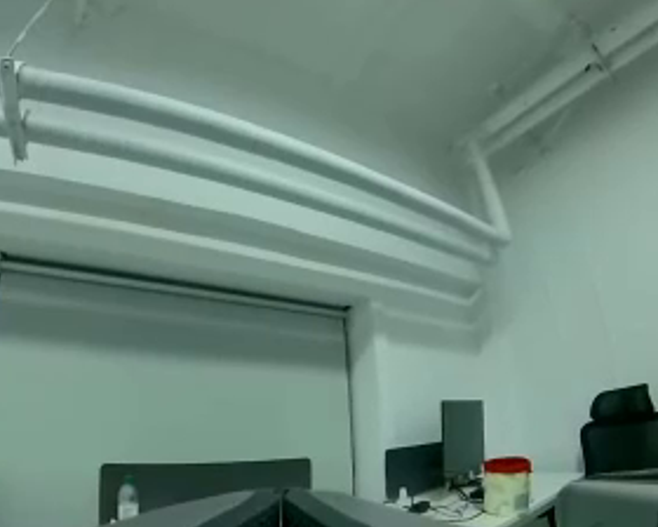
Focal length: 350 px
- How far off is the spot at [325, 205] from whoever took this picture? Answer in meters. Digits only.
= 1.58
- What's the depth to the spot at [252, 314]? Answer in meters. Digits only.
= 1.80
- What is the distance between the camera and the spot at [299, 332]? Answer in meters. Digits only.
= 1.92
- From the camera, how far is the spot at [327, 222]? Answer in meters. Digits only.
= 1.90
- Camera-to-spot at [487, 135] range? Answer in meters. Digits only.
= 2.40
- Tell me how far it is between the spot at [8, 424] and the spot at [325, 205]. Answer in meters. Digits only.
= 1.63
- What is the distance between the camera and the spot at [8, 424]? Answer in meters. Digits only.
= 0.97
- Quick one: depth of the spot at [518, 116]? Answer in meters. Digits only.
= 2.25
